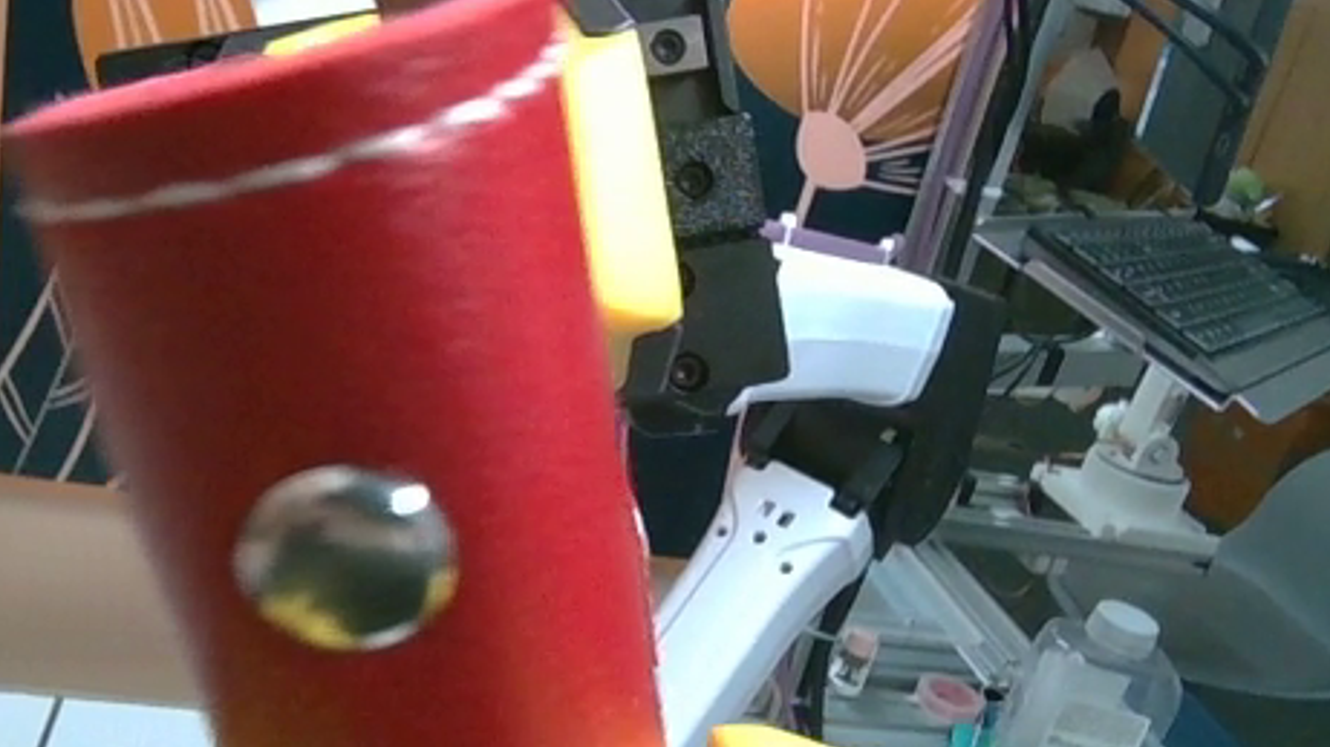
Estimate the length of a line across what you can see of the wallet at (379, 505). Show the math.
True size ≈ 2.2 cm
Edge pixels: (145, 540), (622, 470)
Apparent size = √((622 − 145)² + (540 − 470)²) = 482 px
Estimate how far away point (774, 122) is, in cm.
70.1
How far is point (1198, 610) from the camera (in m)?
1.42
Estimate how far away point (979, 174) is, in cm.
68.4
